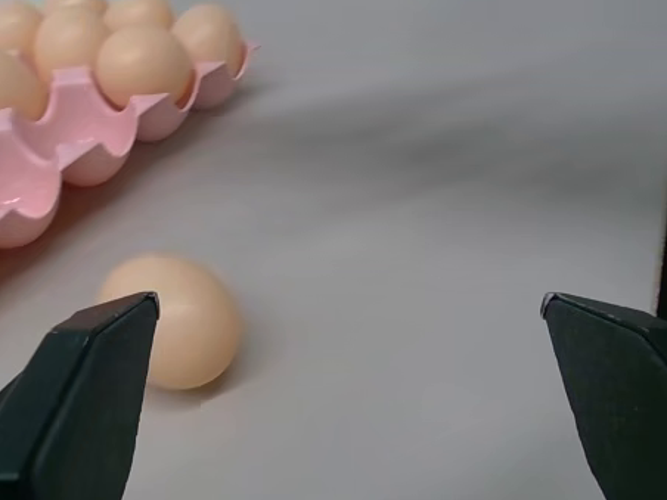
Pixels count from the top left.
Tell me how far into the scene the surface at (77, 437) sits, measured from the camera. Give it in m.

0.064 m, roughly.

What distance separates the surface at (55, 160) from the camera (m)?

About 0.222 m from the camera.

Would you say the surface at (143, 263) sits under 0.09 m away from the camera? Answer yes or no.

no

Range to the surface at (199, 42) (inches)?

Looks like 11.5 in.

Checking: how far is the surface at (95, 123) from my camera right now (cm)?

25.7 cm or so.

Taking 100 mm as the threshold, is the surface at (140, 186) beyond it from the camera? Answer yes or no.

yes

